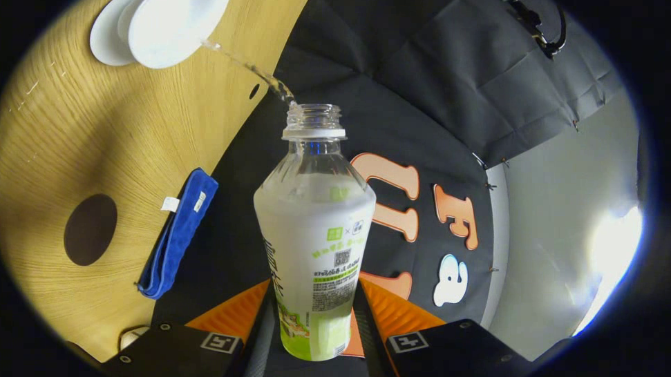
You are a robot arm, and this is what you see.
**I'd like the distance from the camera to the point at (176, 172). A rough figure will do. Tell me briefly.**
Depth: 0.29m.

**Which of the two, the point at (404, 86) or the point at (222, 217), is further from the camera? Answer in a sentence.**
It would be the point at (404, 86).

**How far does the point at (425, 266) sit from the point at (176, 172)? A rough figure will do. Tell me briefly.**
Looks like 0.71m.

